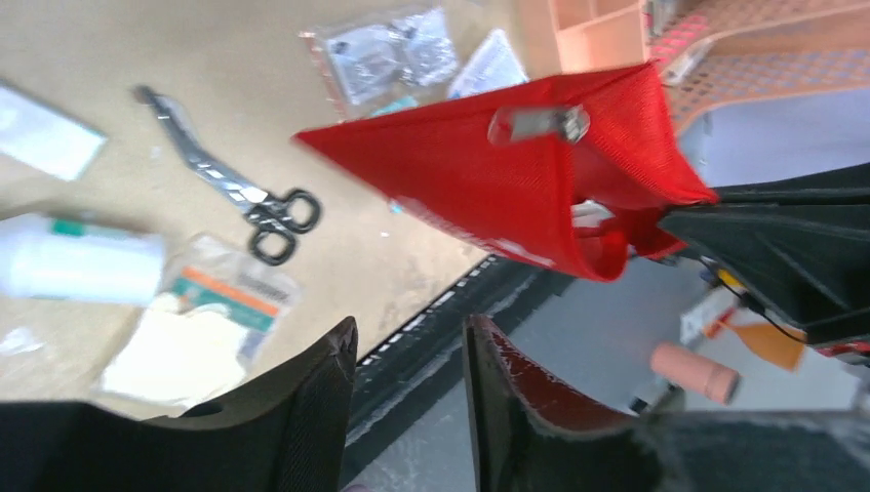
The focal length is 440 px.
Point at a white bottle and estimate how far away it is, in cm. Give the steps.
Pixel: (74, 260)
Opposite edges: (78, 300), (83, 224)
Apparent size = √((83 - 78)² + (300 - 224)²) = 76 px
Actual size ≈ 4.2 cm
Depth = focal length · actual size / apparent size = 440 · 4.2 / 76 = 24.3 cm
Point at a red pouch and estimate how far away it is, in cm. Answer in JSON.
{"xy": [493, 190], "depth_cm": 15.4}
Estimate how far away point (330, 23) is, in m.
0.318
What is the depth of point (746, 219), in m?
0.178
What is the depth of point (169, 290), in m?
0.300
